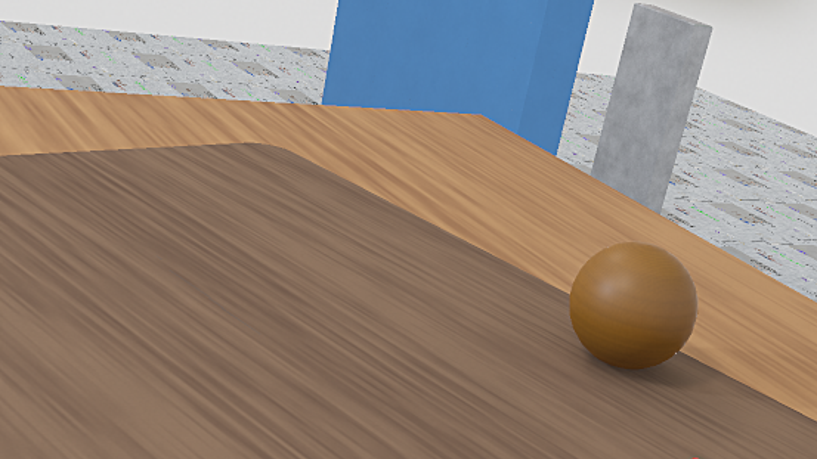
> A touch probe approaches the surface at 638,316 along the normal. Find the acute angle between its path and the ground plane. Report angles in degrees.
~12 deg.
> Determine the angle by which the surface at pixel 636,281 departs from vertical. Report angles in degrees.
~41 deg.
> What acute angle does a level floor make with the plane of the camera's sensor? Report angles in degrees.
~71 deg.
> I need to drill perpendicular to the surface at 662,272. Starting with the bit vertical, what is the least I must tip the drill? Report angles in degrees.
~35 deg.
